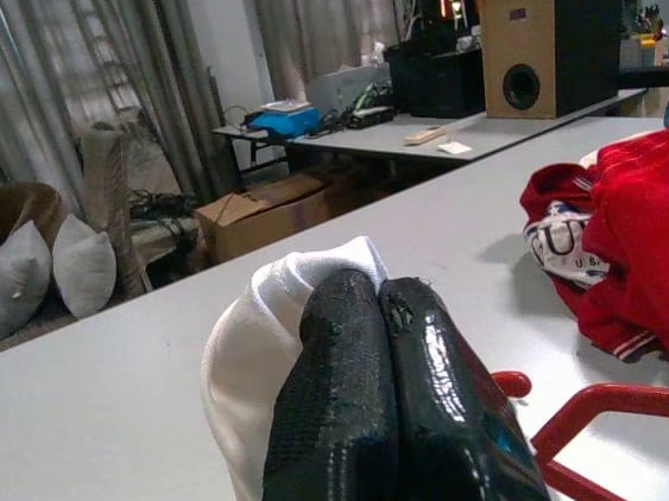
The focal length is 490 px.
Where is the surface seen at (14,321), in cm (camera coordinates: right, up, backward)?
(-80.8, -17.9, -121.0)

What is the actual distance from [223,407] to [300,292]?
3.4cm

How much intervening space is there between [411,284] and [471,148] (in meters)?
1.04

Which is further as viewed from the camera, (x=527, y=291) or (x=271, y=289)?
(x=527, y=291)

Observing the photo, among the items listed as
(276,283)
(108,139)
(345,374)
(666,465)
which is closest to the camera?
(345,374)

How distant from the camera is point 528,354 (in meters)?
0.42

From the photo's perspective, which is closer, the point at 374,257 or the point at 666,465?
the point at 374,257

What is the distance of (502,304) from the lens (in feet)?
1.62

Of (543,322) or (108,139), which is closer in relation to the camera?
(543,322)

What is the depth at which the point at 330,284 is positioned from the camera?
0.291 feet

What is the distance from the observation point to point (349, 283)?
0.09m

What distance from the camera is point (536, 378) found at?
0.39m

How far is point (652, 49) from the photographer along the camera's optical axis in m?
1.32

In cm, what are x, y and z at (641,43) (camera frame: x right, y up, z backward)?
(83.4, 56.4, -130.6)

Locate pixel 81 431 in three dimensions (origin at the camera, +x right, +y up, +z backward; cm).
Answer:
(-23.5, -16.8, -44.3)

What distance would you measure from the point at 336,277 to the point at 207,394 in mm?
47

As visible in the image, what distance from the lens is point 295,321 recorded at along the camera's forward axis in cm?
10.2

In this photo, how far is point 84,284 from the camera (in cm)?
126.6

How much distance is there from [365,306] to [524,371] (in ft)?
1.21

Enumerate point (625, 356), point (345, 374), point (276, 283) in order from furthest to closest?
point (625, 356) > point (276, 283) > point (345, 374)

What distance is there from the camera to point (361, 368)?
0.209 ft

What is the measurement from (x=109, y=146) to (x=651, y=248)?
4.293 ft

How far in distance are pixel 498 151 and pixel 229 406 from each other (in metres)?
1.03
